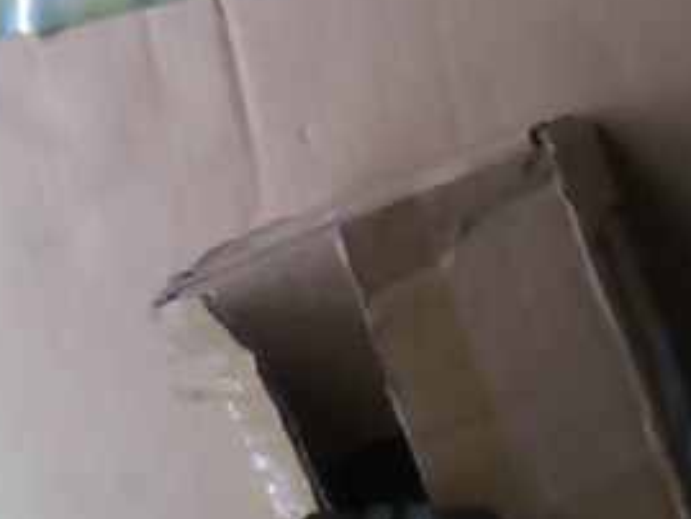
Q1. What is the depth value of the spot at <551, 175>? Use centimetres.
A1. around 26.0 centimetres

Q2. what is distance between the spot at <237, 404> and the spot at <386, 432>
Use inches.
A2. around 1.5 inches

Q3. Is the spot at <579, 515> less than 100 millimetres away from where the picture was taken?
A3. no

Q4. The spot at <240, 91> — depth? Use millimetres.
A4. around 423 millimetres

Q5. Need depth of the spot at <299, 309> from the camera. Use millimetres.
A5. around 284 millimetres

